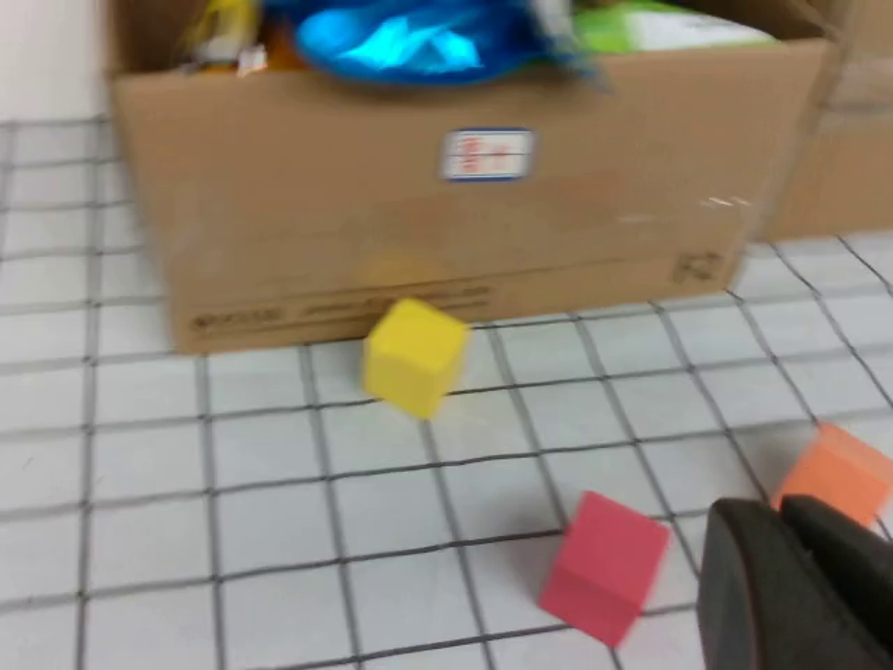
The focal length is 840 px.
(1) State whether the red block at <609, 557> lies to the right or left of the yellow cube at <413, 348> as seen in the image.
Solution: Right
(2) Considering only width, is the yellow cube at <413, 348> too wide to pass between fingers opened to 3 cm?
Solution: Yes
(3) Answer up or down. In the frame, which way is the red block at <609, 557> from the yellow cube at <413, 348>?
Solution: Down
